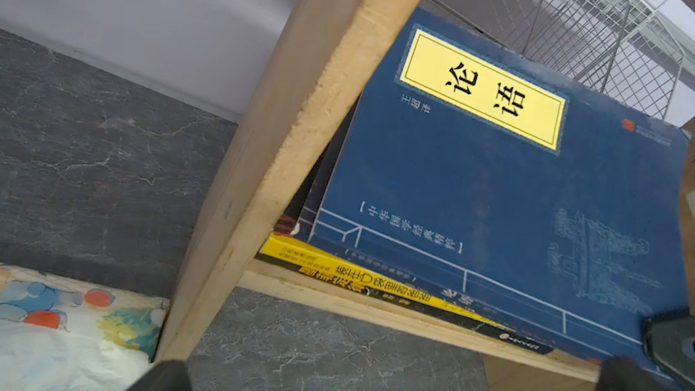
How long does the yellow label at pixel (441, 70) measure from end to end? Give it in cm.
8.6 centimeters
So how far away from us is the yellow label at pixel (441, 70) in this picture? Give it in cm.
20.6 centimeters
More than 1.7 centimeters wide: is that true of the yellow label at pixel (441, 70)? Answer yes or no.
Yes
